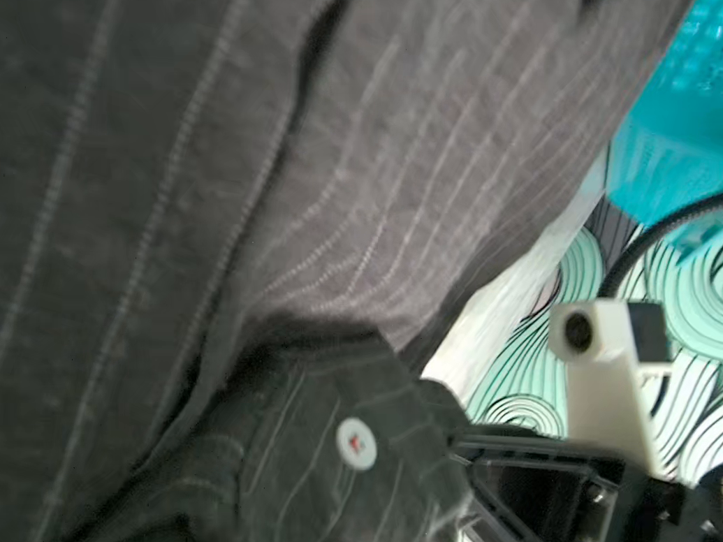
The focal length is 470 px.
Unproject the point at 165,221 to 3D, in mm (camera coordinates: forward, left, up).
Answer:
(58, 26, 6)

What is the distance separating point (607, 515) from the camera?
22.2cm

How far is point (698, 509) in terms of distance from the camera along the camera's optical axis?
8.94 inches

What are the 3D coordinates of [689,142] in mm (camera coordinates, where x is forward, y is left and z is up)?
(356, -207, 77)

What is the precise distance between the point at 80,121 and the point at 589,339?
0.28 metres

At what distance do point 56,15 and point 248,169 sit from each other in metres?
0.03

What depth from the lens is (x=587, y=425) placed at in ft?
0.91

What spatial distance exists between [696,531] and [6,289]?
275 mm

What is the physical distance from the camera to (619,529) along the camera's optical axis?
0.22 meters

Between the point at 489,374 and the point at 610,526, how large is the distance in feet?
1.71

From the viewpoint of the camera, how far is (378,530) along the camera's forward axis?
10.3cm

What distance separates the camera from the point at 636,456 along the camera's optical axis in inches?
10.20

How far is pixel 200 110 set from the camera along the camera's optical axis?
5.3 cm

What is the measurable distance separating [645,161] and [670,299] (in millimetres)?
325

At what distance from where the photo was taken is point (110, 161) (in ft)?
0.16

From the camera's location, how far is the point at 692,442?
662 mm

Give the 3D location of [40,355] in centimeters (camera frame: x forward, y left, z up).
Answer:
(5.3, 4.1, -1.0)
